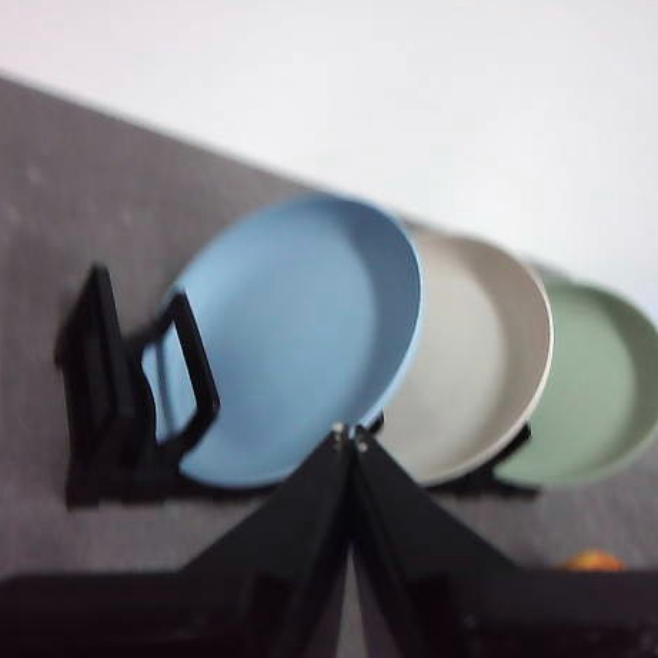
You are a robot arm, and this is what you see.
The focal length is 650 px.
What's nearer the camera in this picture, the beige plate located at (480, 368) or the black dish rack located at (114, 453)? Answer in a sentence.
Between the beige plate located at (480, 368) and the black dish rack located at (114, 453), the lens is nearest to the black dish rack.
